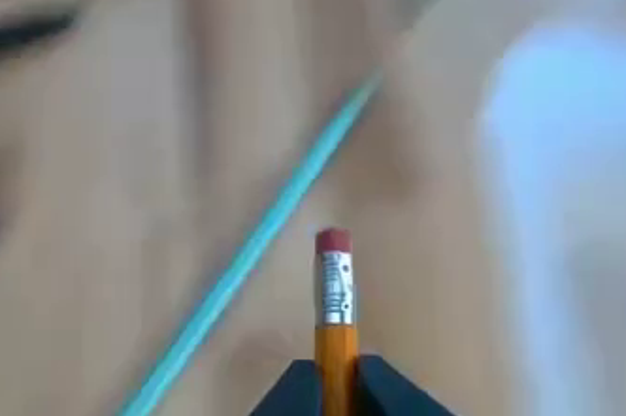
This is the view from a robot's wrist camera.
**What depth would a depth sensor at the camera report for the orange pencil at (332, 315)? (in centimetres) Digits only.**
10.6

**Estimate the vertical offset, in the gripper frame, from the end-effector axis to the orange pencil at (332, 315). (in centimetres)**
up 1.3

